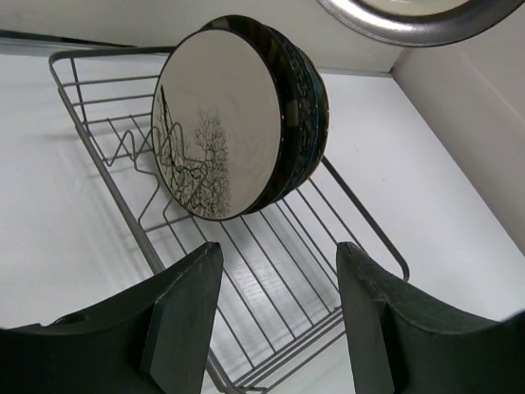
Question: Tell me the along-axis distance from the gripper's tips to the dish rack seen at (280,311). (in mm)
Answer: About 104 millimeters

